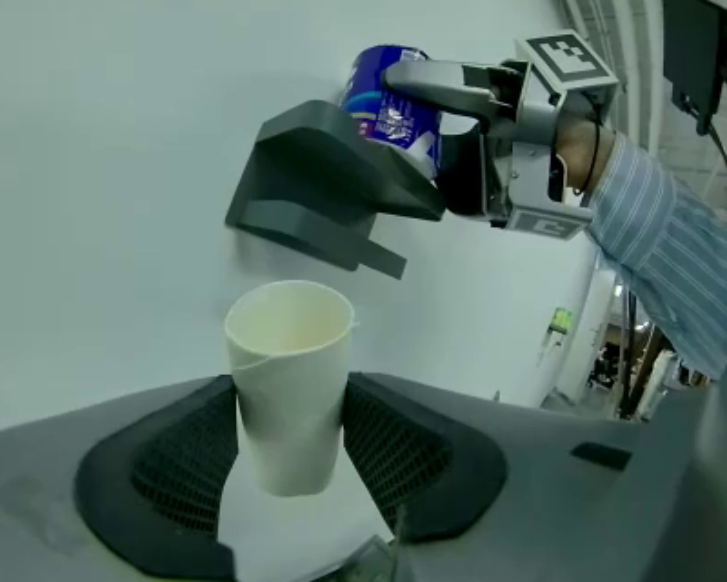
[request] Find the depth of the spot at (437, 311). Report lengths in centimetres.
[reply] About 49.3 centimetres
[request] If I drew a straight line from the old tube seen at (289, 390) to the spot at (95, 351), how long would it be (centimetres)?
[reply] About 21.5 centimetres
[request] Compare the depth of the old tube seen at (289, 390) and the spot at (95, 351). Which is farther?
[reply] The spot at (95, 351)
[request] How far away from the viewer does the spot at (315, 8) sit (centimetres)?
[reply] About 19.1 centimetres
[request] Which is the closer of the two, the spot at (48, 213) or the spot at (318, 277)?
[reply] The spot at (48, 213)
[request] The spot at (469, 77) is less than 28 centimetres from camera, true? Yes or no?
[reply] Yes
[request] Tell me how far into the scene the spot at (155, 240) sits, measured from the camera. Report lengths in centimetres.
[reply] About 17.2 centimetres
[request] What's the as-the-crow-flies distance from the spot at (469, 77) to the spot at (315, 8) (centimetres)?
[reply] About 18.2 centimetres
